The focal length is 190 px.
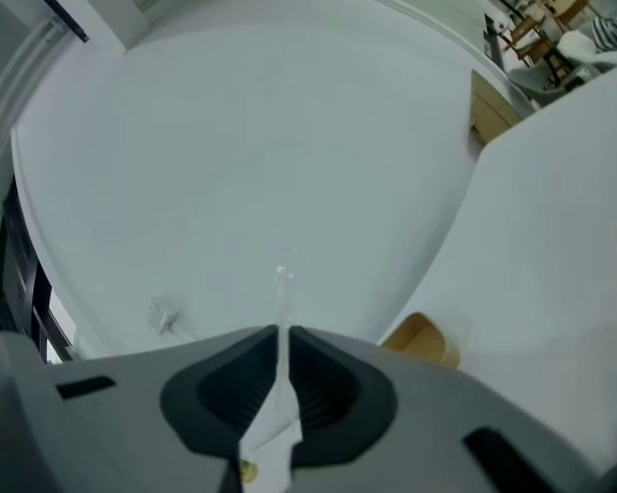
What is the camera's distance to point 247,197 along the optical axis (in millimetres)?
482

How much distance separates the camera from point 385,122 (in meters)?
0.54

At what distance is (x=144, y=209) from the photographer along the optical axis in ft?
1.45

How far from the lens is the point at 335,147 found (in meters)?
0.51

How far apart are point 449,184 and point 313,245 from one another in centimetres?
52.3

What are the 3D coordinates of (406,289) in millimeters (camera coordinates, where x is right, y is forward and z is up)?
(290, 528, -129)

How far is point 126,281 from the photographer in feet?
1.43

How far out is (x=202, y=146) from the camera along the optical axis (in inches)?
18.32

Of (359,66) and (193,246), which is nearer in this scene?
(193,246)

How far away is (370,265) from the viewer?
0.52 metres

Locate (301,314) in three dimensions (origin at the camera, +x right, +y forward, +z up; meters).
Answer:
(-0.018, 0.496, -0.185)

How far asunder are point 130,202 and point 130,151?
7.78 inches

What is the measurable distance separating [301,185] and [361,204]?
179 mm

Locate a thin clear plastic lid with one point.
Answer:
(282, 287)

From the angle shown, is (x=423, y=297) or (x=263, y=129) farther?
(x=263, y=129)

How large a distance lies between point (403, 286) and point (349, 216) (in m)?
0.26

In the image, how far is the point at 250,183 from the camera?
482 mm
